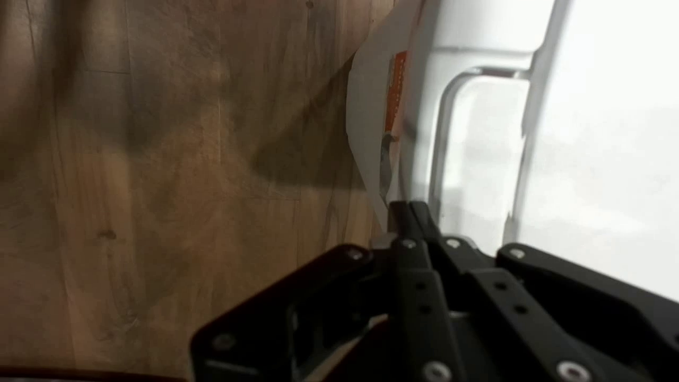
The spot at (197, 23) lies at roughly 0.665 meters from the camera.
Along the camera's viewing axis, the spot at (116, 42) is 0.662 meters out.
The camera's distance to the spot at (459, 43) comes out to 0.160 meters.
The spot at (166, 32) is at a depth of 0.664 meters.
